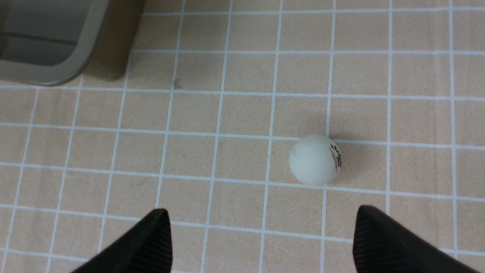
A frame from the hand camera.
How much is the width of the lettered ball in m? 0.038
